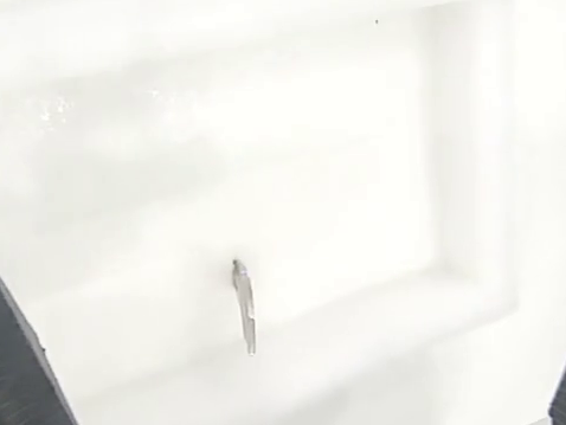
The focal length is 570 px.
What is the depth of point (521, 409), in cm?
38.2
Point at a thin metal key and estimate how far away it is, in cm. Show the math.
Location: (239, 270)
Edges: (237, 260), (255, 352)
Apparent size = √((255 − 237)² + (352 − 260)²) = 94 px
True size ≈ 4.0 cm
Depth = focal length × true size / apparent size = 570 × 4.0 / 94 = 24.3 cm
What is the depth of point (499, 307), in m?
0.264
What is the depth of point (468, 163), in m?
0.238
